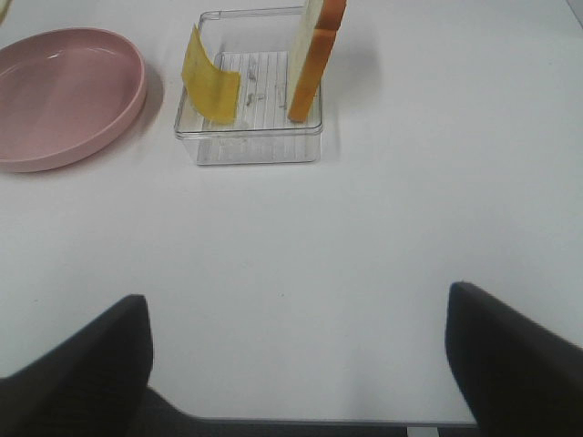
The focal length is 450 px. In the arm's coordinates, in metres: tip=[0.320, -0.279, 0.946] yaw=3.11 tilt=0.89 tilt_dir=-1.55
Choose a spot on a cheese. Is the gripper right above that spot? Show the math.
Cheese: at (209, 86)
Spot straight below the gripper: (306, 410)
Error right in the image ≈ -0.094 m
Error up in the image ≈ 0.313 m
Image right, in the arm's axes = (cos(yaw), sin(yaw)) = (cos(3.11), sin(3.11)) = (-1.000, 0.032)
Image up, in the arm's axes = (-sin(yaw), cos(yaw)) = (-0.032, -1.000)
Move = error right × image right + error up × image up = -0.094 × (-1.000, 0.032) + 0.313 × (-0.032, -1.000) = (0.084, -0.316) m
Goal = tip + move = (0.320, -0.279) + (0.084, -0.316) = (0.404, -0.595) m
Length of the move = √(0.084² + (-0.316)²) = 0.327 m
Lined up (within 0.02 m)? 0.327 ≥ 0.02, so no
